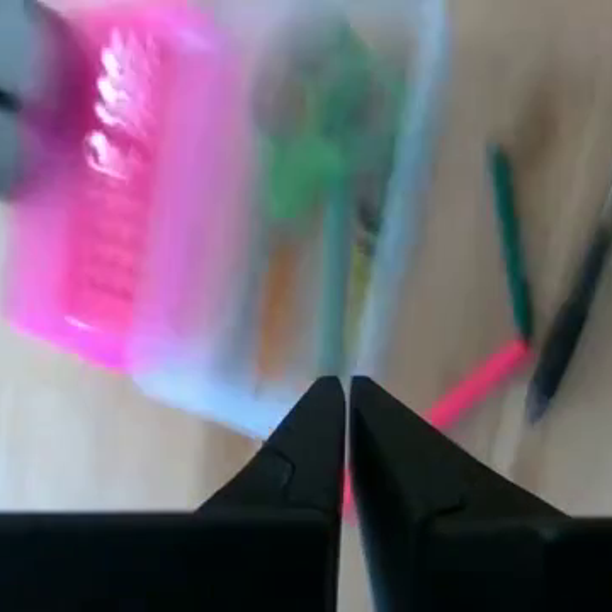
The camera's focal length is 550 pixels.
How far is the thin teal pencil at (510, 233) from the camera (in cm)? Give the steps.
Physical size ≈ 9.0 cm
Edge pixels: (496, 144), (528, 340)
Size in pixels = √((528 - 496)² + (340 - 144)²) = 199 px
Distance = focal length · physical size / size in pixels = 550 · 9.0 / 199 = 24.9 cm
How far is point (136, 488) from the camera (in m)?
0.366
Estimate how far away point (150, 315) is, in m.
0.358
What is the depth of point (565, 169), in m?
0.235
